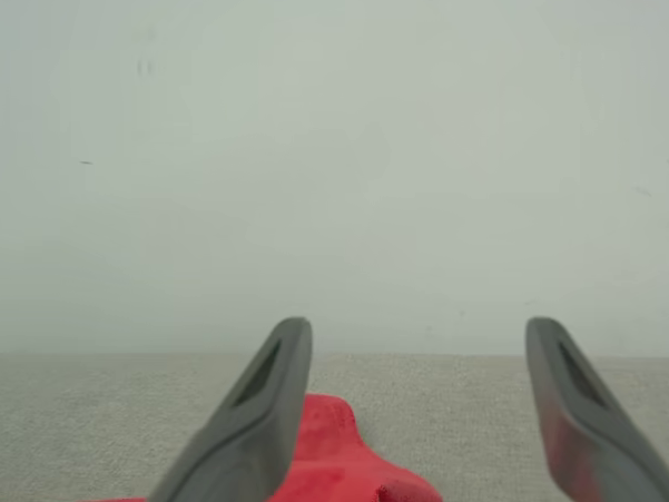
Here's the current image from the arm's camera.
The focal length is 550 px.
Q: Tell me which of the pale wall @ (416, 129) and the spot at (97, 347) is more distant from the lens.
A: The spot at (97, 347).
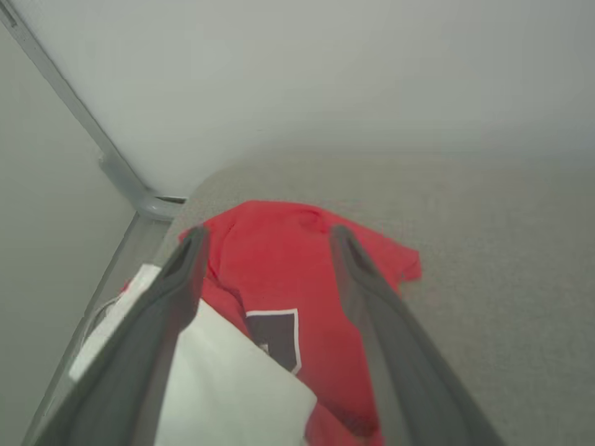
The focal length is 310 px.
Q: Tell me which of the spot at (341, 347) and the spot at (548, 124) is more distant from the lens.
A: The spot at (548, 124).
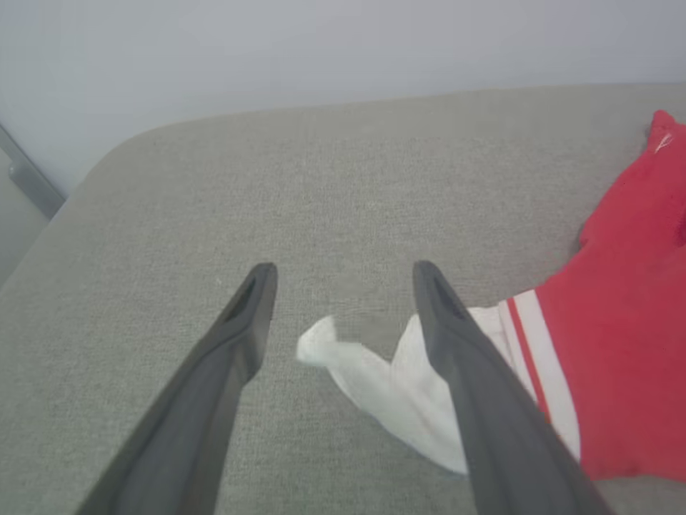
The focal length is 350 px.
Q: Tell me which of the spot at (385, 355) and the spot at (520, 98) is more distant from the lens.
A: The spot at (520, 98).
